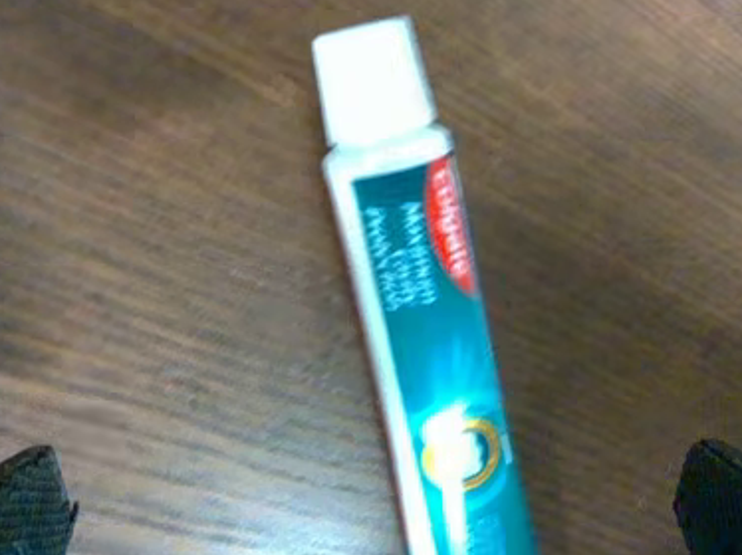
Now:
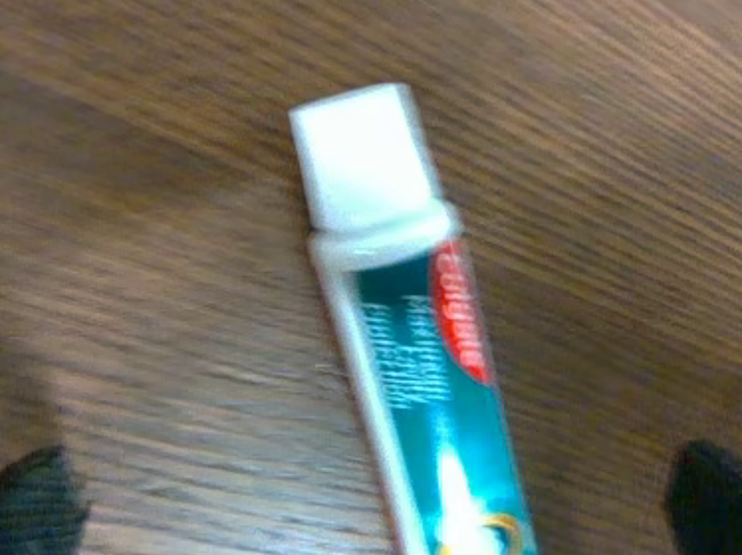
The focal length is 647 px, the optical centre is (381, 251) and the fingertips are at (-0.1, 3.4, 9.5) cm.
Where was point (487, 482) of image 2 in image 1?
[470, 388]
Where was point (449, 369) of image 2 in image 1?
[439, 279]
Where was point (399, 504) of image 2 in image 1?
[389, 402]
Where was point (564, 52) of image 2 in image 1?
[560, 10]
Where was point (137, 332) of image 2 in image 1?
[162, 234]
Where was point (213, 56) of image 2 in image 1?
out of view
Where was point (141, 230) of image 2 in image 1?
[173, 141]
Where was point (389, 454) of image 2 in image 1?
[382, 354]
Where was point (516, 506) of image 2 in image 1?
[497, 415]
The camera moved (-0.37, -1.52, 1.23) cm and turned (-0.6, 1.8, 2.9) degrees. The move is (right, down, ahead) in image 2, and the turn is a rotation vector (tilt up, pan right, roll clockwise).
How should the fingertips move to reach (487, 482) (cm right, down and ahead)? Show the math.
In image 1: (470, 388)
Lens distortion: small
With the camera's turn undone = (470, 388) rotated by (0.6, -1.8, -2.9) degrees = (456, 376)
Parallax in y = 376 - 482 = -106 px
Pixels from centre = 376 - 251 = 125 px
Depth = (focal length · move down - pixels from centre · move ahead) / parallax = (647 · (-1.52) - 125 · 1.23) / (-106) = (-983.44 - 153.75) / (-106) = -1137.19 / (-106) = 10.7 cm
Right of the camera = (x - centre x) · depth / focal length = (487 - 381) · 10.7 / 647 = 1.8 cm
Down from the camera = (y - centre y) · depth / focal length = (482 - 251) · 10.7 / 647 = 3.8 cm
From the fingertips = (right, down, depth) - fingertips = (1.8, 3.8, 10.7) - (-0.1, 3.4, 9.5) = (1.9, 0.4, 1.2) cm
If I closed now, would that point be between the fingertips? maybe
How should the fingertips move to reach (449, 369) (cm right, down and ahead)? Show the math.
In image 1: (439, 279)
Lens distortion: small
With the camera's turn undone = (439, 279) rotated by (0.6, -1.8, -2.9) degrees = (420, 270)
Parallax in y = 270 - 369 = -99 px
Pixels from centre = 270 - 251 = 19 px
Depth = (focal length · move down - pixels from centre · move ahead) / parallax = (647 · (-1.52) - 19 · 1.23) / (-99) = (-983.44 - 23.37) / (-99) = -1006.81 / (-99) = 10.2 cm
Right of the camera = (x - centre x) · depth / focal length = (449 - 381) · 10.2 / 647 = 1.1 cm
Down from the camera = (y - centre y) · depth / focal length = (369 - 251) · 10.2 / 647 = 1.9 cm
From the fingertips = (right, down, depth) - fingertips = (1.1, 1.9, 10.2) - (-0.1, 3.4, 9.5) = (1.2, -1.5, 0.7) cm
If I closed now, would that point be between the fingertips? maybe
